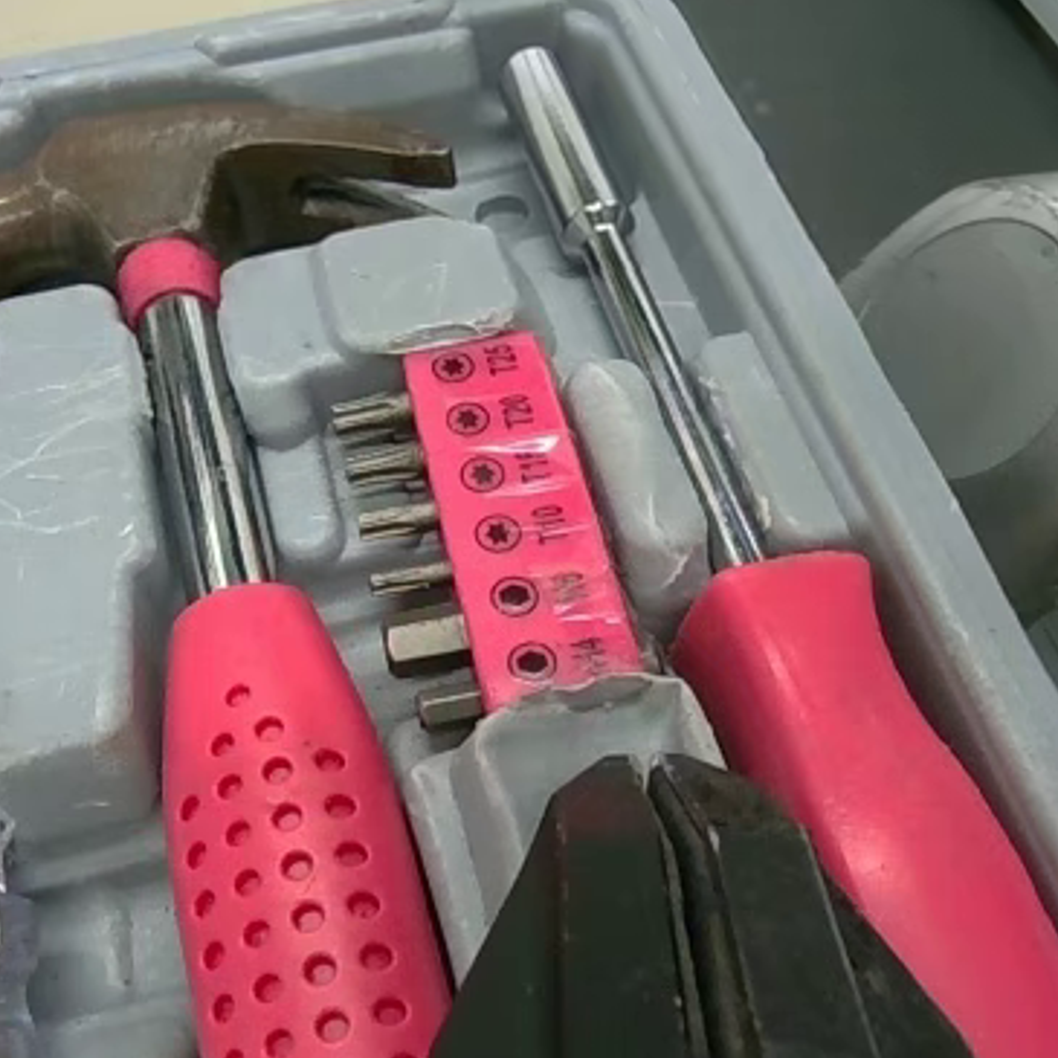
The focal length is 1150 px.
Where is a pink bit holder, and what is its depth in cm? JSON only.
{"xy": [502, 505], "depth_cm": 11.3}
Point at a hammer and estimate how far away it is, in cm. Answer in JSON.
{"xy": [242, 850], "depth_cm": 9.6}
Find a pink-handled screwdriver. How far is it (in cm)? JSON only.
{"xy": [897, 850], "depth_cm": 9.2}
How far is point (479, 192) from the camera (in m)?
0.15
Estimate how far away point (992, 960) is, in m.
0.09
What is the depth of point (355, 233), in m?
0.13
